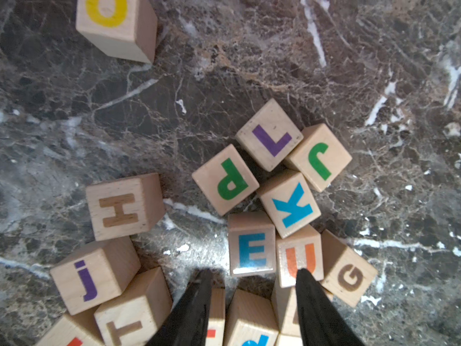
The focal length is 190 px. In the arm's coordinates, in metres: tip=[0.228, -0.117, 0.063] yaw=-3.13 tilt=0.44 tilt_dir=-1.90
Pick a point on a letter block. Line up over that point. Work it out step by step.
Letter block: at (92, 275)
Spot straight below the gripper: (244, 254)
Error right in the image ≈ -0.086 m
Error up in the image ≈ -0.007 m
Image right, in the arm's axes = (cos(yaw), sin(yaw)) = (cos(-3.13), sin(-3.13)) = (-1.000, -0.012)
Image up, in the arm's axes = (-sin(yaw), cos(yaw)) = (0.012, -1.000)
Move = error right · image right + error up · image up = -0.086 · (-1.000, -0.012) + (-0.007) · (0.012, -1.000) = (0.086, 0.008) m
New position = tip + move = (0.228, -0.117) + (0.086, 0.008) = (0.314, -0.109) m
Distance to move = √(0.086² + 0.008²) = 0.086 m
Lined up to begin with (within 0.02 m)? 0.086 ≥ 0.02, so no
